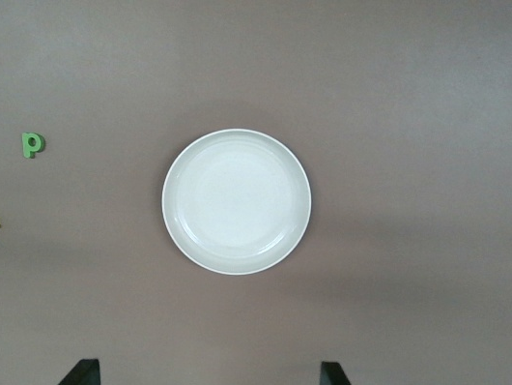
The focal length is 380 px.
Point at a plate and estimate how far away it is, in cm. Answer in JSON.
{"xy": [237, 191], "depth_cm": 51.3}
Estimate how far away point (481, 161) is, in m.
0.509
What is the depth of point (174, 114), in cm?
48.8
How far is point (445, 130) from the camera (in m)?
0.497
